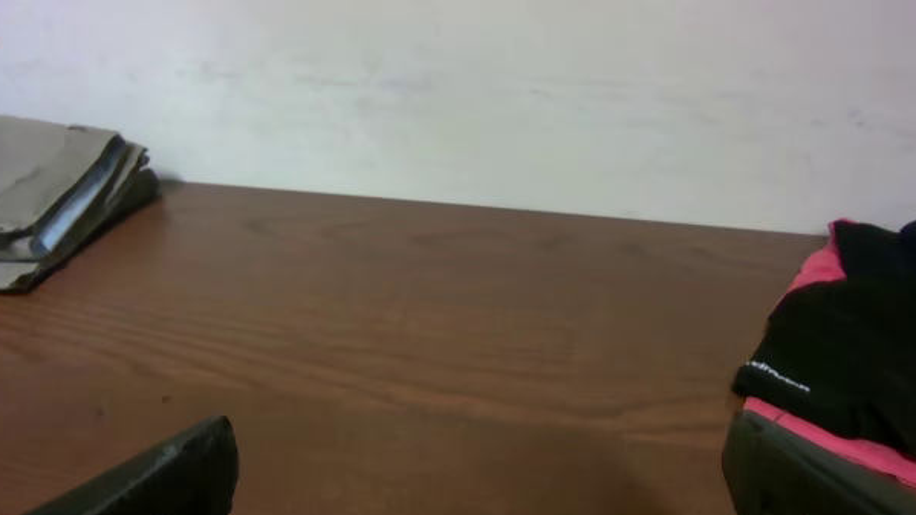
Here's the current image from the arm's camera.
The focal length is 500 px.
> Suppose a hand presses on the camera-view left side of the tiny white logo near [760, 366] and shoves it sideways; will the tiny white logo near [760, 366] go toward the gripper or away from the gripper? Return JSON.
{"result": "away from the gripper"}
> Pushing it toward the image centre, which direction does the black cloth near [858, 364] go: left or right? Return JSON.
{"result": "left"}
